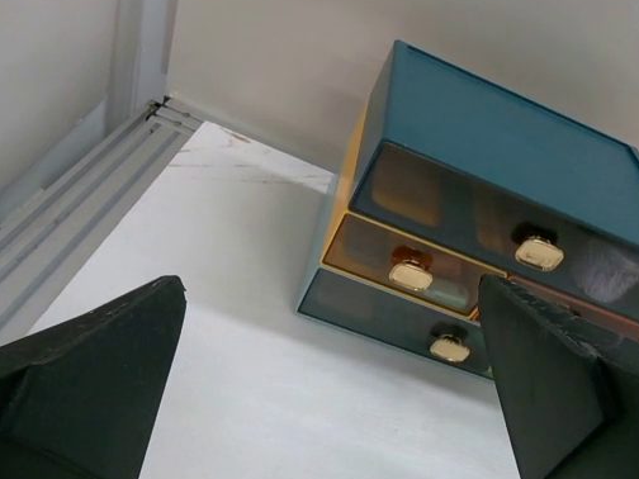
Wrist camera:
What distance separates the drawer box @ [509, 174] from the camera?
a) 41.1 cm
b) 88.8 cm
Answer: a
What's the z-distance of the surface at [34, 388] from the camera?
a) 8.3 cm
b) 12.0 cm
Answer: a
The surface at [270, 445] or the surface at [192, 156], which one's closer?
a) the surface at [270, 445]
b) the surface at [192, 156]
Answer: a
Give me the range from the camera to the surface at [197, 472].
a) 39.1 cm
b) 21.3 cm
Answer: a
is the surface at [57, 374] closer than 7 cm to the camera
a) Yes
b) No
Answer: b
